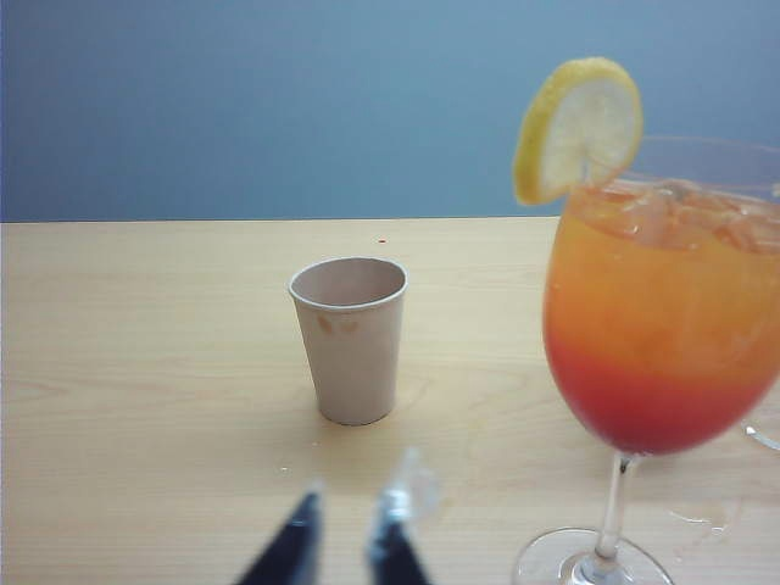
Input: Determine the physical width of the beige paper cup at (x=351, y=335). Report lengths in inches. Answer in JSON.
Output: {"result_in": 2.4}
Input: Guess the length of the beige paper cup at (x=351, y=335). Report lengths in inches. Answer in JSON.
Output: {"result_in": 4.3}
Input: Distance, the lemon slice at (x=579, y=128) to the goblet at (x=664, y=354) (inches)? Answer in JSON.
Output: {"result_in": 2.8}
